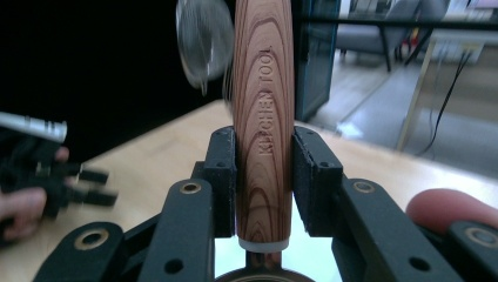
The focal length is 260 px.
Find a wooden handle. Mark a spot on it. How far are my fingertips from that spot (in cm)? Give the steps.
Where the fingertips would meet: pixel (268, 155), depth ≈ 11.2 cm
Wooden handle: pixel (263, 59), depth ≈ 9.0 cm
Ahead = object depth - fingertip depth = 9.0 - 11.2 = -2.2 cm
Right of the fingertips ≈ -0.3 cm
Down from the fingertips ≈ -3.5 cm
Distance = sqrt(ahead^2 + right^2 + down^2) = sqrt((-2.2)^2 + (-0.3)^2 + (-3.5)^2) = 4.1 cm
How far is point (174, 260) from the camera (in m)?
0.049
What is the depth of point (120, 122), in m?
1.238
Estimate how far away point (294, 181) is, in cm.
9.1
